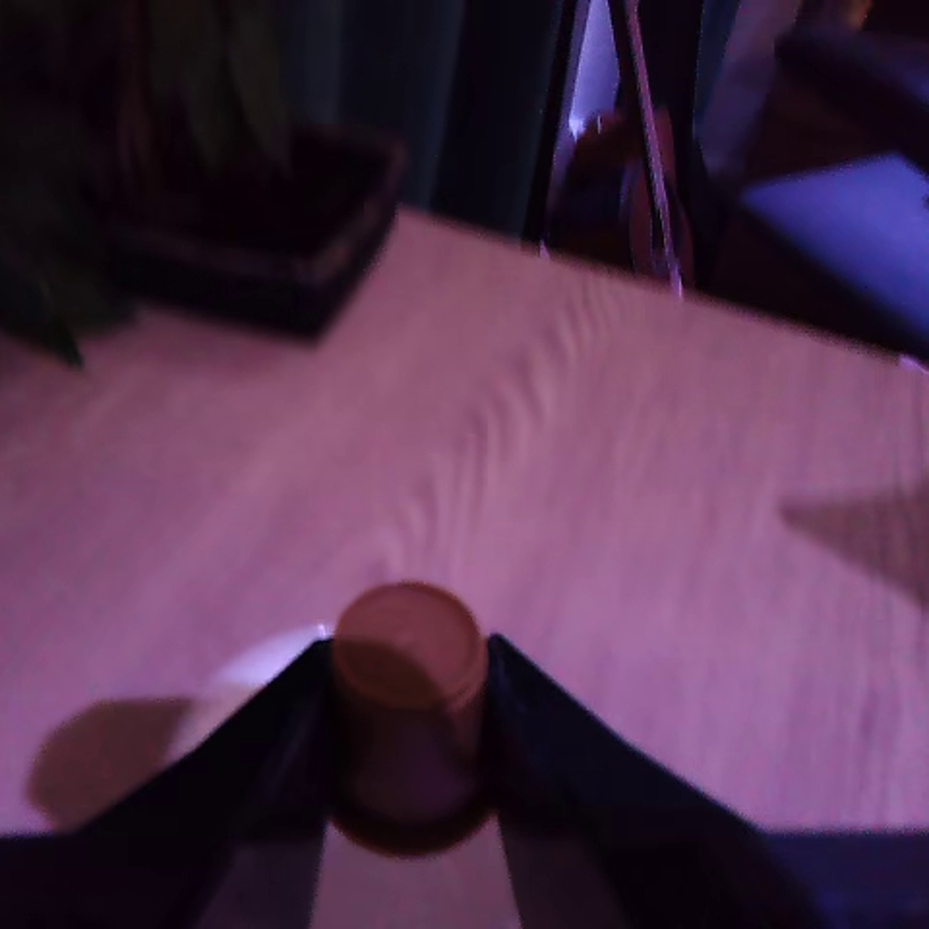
Query: Find the true width of the brown coffee capsule near (409, 653). Answer in cm. Number only.
Result: 1.7
Query: What's the physical length of the brown coffee capsule near (409, 653)? Answer in cm. Number only.
Result: 3.6
Query: Tell me the distance from the viewpoint to the brown coffee capsule near (409, 653). Answer in cm. Number only.
Result: 10.6
